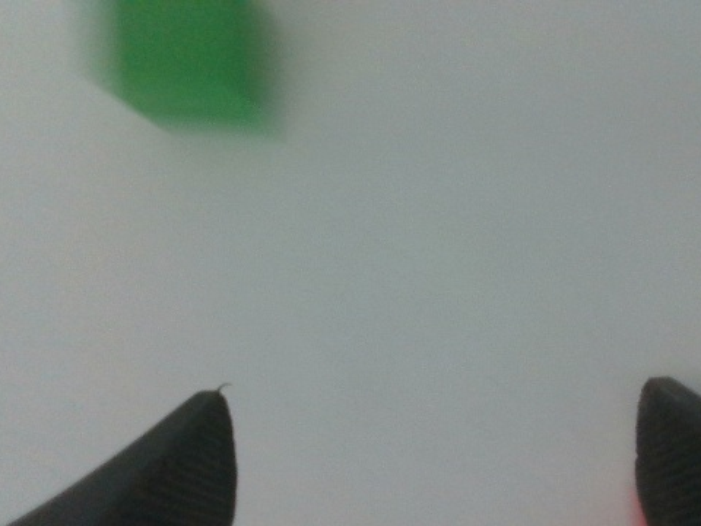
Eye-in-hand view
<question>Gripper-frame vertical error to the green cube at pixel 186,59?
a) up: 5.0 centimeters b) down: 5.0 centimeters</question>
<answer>a</answer>
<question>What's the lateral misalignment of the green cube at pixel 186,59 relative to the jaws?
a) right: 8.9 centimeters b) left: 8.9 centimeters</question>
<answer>b</answer>
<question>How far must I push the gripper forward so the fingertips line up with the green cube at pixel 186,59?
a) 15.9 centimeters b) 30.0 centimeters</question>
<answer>a</answer>
